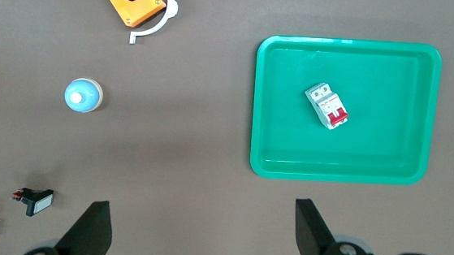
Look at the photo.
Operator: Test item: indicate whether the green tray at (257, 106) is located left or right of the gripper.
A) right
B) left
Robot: A
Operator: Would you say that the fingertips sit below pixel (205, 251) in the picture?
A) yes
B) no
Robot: B
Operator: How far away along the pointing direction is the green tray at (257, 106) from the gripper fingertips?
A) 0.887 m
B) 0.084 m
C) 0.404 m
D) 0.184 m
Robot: C
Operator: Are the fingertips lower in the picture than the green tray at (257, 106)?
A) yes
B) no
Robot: A
